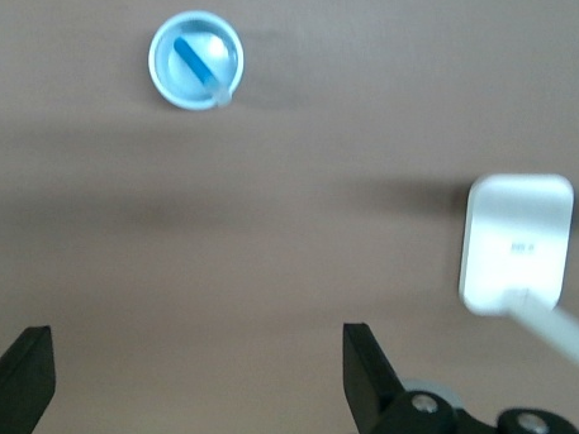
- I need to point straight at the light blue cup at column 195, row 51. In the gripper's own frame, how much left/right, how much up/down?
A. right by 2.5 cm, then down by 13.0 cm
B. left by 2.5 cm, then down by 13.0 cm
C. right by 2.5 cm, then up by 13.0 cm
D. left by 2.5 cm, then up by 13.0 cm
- D
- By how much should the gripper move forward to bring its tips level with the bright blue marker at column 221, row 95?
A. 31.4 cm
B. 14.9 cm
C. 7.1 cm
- A
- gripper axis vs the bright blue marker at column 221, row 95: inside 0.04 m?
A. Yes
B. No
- B
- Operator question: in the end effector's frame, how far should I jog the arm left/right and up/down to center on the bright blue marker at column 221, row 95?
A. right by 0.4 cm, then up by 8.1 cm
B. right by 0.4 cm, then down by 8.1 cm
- A
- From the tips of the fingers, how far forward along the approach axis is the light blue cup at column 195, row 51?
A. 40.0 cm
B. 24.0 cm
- A
